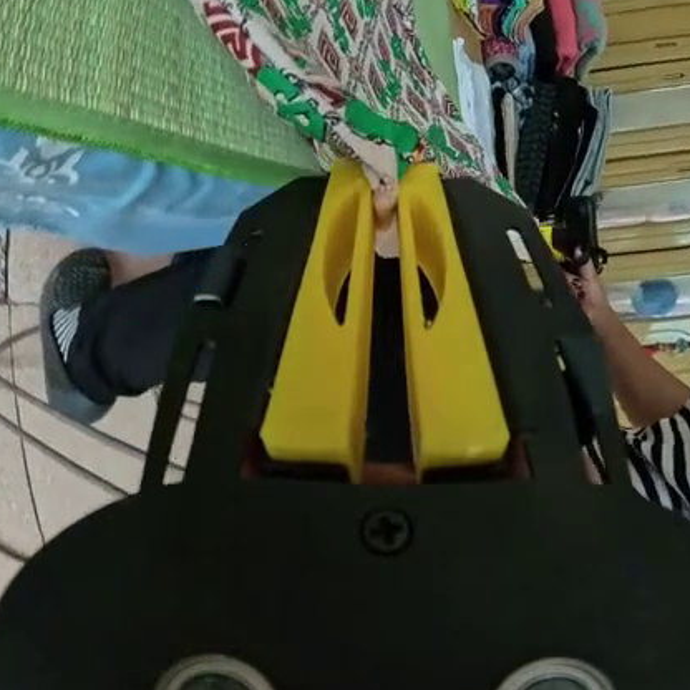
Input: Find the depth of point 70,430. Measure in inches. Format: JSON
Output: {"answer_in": 31.4}
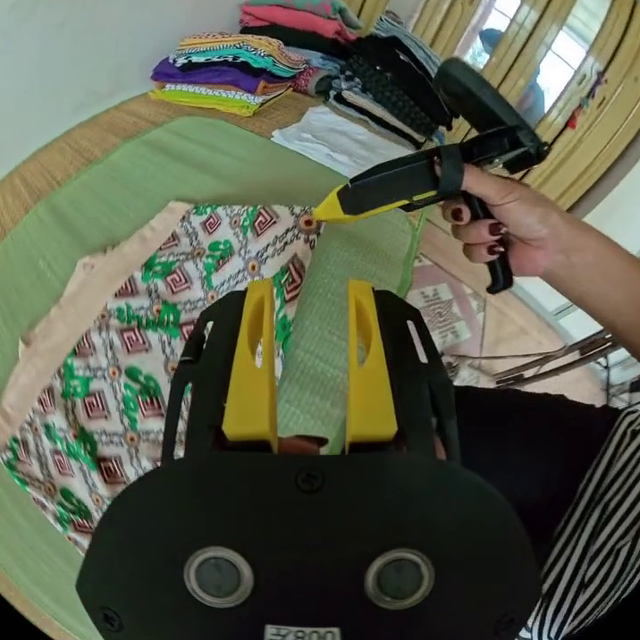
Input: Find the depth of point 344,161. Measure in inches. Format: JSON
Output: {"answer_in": 21.9}
